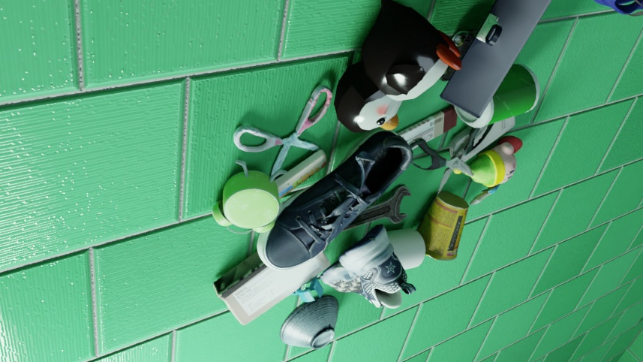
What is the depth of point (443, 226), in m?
1.323
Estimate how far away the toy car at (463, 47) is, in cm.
109.5
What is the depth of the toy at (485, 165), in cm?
135.8
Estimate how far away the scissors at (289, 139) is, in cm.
99.5
